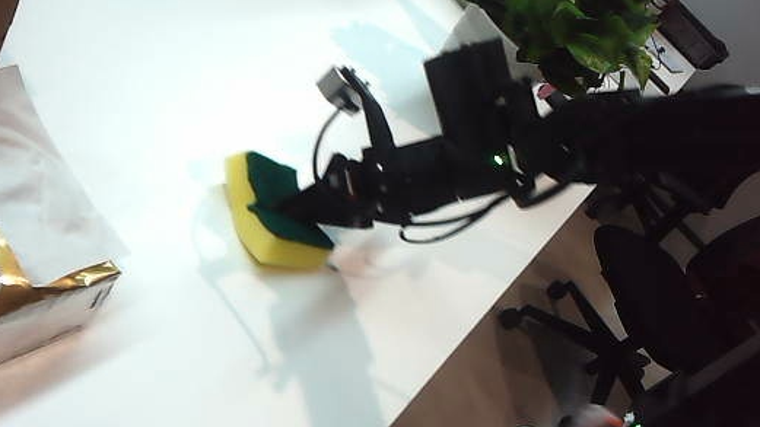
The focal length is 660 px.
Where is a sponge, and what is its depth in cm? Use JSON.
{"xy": [258, 182], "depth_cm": 54.3}
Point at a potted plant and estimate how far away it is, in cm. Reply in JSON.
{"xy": [576, 18], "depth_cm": 79.9}
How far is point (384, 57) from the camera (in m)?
0.94
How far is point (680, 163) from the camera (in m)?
0.42
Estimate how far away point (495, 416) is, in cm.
192.2
